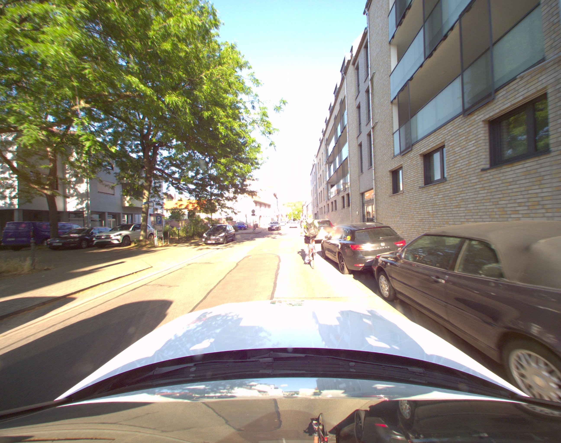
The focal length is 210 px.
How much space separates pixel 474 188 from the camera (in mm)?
5658

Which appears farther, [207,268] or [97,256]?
[97,256]

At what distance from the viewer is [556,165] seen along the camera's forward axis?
12.8 feet

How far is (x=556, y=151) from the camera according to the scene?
3.89 metres

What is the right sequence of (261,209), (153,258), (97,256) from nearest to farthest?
(153,258), (97,256), (261,209)

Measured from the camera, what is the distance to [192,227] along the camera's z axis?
23.8 meters

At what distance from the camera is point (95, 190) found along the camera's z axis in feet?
68.9

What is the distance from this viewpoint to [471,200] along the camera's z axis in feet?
18.9

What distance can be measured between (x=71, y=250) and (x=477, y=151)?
20.9m

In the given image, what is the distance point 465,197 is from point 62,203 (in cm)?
2935

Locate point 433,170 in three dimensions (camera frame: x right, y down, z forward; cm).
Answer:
(560, -184, 791)

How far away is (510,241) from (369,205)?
1278 centimetres

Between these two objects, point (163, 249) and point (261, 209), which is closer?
point (163, 249)

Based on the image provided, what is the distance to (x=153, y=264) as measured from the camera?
8.42 meters

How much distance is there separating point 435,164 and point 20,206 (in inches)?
1056

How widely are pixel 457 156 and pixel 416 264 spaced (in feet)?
16.9

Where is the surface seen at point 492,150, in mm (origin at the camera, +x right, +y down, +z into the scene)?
(5343, -1760, 5386)

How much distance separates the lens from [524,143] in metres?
4.62

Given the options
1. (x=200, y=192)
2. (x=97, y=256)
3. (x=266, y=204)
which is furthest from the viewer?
(x=266, y=204)

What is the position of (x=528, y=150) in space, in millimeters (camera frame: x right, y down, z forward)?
(5296, -1500, 4556)

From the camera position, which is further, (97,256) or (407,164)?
(97,256)

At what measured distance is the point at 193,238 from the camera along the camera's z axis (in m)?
19.1

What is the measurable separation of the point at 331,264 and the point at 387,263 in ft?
12.6
